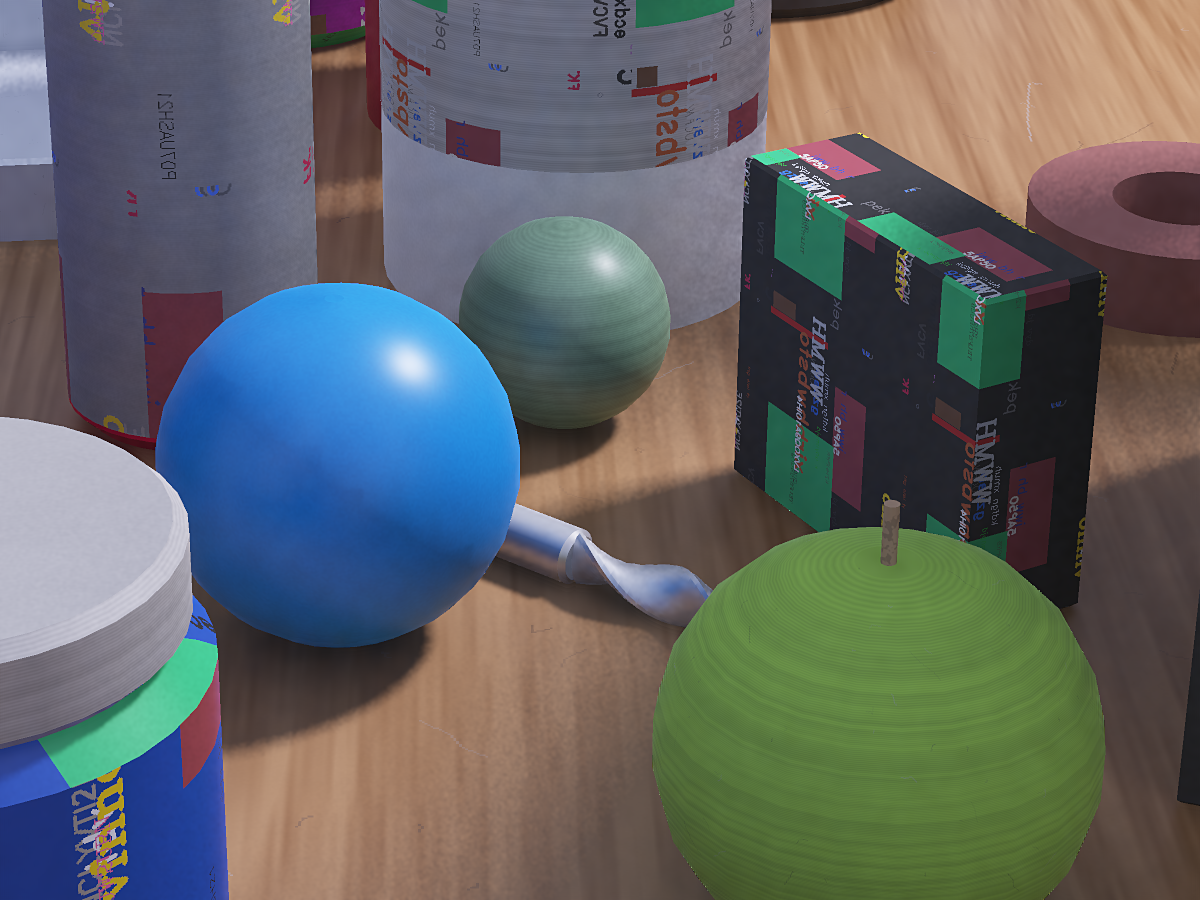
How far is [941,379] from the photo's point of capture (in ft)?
1.99

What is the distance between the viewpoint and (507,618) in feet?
2.05

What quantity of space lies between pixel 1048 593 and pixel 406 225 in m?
0.19

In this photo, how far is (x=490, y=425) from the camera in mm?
593

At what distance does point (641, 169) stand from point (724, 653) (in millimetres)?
233

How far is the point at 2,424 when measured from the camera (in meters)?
0.45

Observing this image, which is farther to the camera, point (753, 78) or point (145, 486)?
point (753, 78)

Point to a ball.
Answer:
(567, 320)

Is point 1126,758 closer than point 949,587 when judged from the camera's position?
No

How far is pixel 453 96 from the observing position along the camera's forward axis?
0.72 meters

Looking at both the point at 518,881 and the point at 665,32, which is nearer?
the point at 518,881

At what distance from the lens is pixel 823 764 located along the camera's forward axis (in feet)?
1.62

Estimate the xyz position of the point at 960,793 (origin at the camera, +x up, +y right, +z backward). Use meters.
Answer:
(-0.051, 0.053, -0.492)

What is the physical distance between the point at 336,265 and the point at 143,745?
0.37m

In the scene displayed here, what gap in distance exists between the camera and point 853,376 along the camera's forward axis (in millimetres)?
632

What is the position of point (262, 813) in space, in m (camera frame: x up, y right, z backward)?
(-0.062, -0.058, -0.566)

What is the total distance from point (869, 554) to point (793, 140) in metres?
0.34

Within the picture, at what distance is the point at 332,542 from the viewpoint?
0.58 m
